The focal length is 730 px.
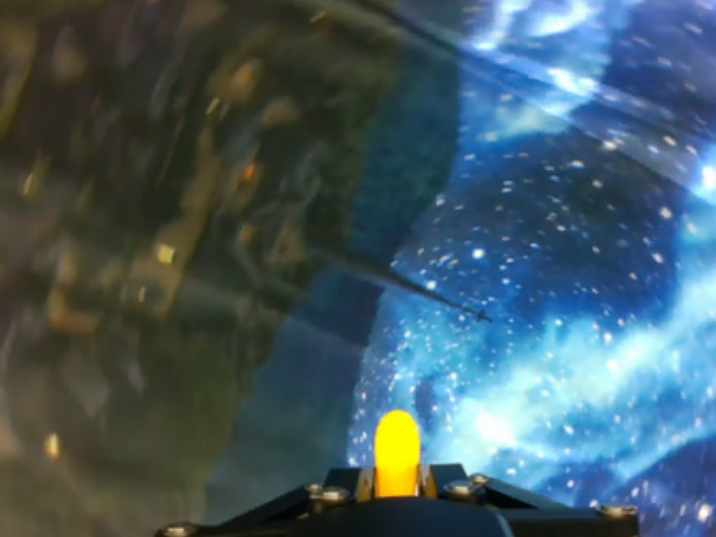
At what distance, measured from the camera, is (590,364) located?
314 millimetres

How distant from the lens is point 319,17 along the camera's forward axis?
304mm

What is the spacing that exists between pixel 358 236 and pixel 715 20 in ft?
0.556

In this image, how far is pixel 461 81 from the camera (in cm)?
30.2

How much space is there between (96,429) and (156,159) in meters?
0.125

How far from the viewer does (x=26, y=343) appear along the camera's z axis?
336 mm

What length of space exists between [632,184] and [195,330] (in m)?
0.198

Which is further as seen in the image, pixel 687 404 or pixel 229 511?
pixel 229 511

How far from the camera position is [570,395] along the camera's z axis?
31.7cm

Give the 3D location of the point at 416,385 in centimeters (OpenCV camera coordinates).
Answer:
(2.6, 5.2, 32.3)

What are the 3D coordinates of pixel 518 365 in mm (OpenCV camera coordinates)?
(71, 43, 318)

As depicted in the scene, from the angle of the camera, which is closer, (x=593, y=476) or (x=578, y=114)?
(x=578, y=114)

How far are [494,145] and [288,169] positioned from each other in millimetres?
87

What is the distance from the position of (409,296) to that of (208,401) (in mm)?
102

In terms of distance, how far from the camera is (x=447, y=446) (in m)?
0.326

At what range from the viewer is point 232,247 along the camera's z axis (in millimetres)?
321

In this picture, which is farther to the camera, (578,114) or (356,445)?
(356,445)

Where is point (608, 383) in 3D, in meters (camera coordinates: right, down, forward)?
(0.110, 0.050, 0.315)

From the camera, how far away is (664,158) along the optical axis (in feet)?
0.981

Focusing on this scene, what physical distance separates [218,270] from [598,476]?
0.192m

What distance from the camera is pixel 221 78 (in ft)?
1.020
